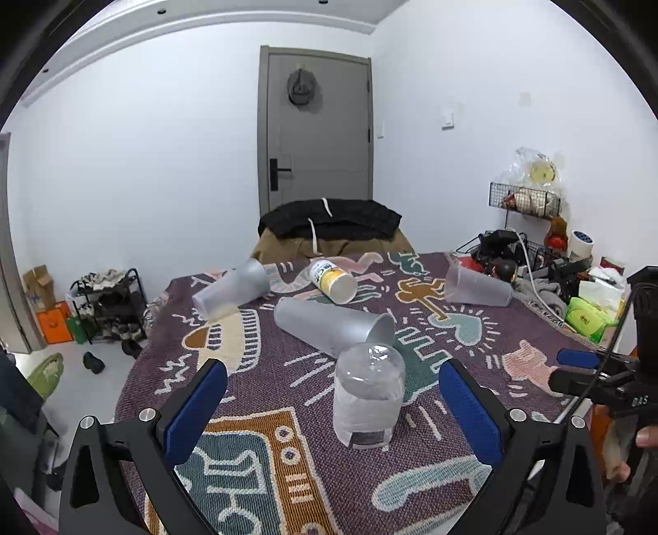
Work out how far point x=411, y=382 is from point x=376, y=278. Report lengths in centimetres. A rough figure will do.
approximately 36 centimetres
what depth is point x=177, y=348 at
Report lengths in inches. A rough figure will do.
approximately 14 inches
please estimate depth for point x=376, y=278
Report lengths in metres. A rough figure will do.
approximately 0.63 metres
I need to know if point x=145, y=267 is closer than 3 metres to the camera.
yes
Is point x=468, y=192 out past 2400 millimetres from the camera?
no
